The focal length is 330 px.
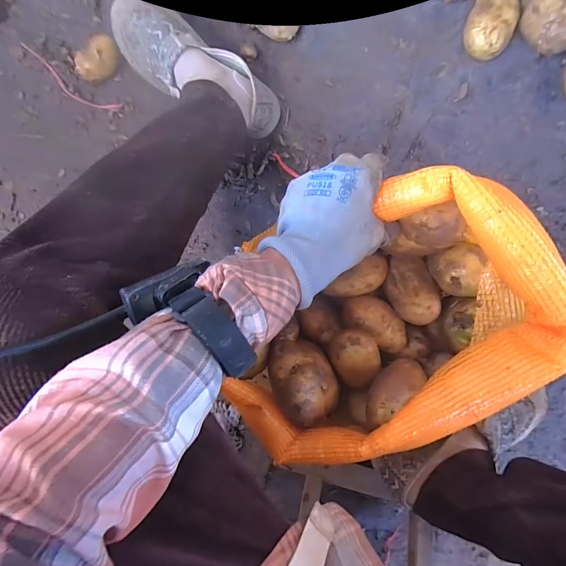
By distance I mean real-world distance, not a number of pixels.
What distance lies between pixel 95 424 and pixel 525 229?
0.300m

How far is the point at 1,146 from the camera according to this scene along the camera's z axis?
55.5cm

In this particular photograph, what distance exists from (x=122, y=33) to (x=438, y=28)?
0.433 m

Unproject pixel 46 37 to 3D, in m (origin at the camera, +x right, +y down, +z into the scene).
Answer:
(-0.393, -0.408, 0.550)

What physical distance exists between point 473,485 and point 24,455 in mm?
415

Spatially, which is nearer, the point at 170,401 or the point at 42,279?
the point at 170,401

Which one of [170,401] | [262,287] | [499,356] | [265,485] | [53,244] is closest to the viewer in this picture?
[170,401]

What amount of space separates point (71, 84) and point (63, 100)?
29mm

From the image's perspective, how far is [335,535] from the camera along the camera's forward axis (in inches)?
10.47

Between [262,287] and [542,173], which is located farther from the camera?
[542,173]

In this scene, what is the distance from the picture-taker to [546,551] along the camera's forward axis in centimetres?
32.3

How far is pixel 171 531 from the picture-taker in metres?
0.216

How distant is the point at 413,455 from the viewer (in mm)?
415

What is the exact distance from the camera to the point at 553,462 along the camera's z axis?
18.31 inches

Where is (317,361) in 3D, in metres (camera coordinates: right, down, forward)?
(0.036, 0.082, 0.344)

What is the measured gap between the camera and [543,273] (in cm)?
23.7

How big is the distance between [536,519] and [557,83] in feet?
1.744

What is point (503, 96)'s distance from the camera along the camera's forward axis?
46.0 centimetres

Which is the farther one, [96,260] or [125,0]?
[125,0]

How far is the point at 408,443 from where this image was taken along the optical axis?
0.930ft

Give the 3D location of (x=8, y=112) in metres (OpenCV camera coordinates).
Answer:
(-0.463, -0.287, 0.559)

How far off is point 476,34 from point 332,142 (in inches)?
8.57

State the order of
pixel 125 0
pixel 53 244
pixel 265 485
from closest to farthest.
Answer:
pixel 53 244 < pixel 125 0 < pixel 265 485
